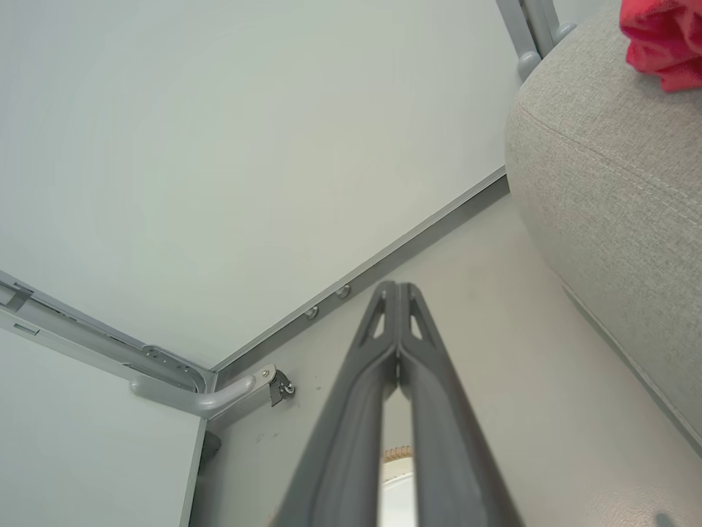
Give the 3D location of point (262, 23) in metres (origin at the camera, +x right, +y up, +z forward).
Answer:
(-0.124, 0.336, 0.509)

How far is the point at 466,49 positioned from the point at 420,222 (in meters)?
0.318

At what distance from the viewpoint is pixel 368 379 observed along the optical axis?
0.073 metres

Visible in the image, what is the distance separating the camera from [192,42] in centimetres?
51.5

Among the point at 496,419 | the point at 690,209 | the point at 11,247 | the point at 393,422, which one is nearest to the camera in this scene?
the point at 690,209

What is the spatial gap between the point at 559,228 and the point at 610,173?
0.080 metres

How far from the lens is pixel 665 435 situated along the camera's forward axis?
1.177 ft

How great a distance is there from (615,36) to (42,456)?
0.885 meters

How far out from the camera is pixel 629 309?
240mm

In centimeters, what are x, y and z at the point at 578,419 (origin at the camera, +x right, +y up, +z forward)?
(28.6, -19.8, 42.5)

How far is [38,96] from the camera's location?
535mm

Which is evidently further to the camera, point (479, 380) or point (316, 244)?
point (316, 244)

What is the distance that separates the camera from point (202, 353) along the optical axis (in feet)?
2.958

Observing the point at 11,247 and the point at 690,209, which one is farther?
the point at 11,247

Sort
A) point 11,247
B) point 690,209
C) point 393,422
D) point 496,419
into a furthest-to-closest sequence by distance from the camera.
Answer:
point 11,247, point 393,422, point 496,419, point 690,209

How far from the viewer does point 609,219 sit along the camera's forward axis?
0.744ft

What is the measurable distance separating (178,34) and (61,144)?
0.836ft

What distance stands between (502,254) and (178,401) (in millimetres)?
729

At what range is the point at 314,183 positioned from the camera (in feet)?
2.177

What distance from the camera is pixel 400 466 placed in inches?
16.10

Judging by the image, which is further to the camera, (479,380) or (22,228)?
(22,228)

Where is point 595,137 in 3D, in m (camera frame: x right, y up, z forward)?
(0.174, 0.090, 0.238)

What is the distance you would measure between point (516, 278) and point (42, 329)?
84.7 cm
